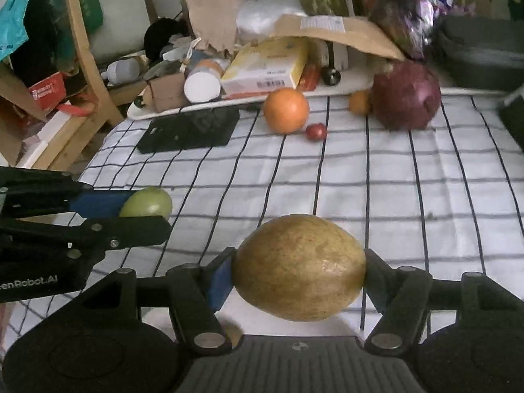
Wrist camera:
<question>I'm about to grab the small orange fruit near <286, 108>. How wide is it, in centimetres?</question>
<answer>about 5.0 centimetres</answer>
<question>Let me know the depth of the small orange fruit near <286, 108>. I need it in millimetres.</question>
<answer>about 316 millimetres</answer>
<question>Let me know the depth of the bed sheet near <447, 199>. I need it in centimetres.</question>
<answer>about 24.2 centimetres</answer>
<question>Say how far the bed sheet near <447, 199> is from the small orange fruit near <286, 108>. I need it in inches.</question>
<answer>about 7.4 inches</answer>
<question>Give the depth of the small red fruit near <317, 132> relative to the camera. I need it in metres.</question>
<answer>about 0.319 metres</answer>
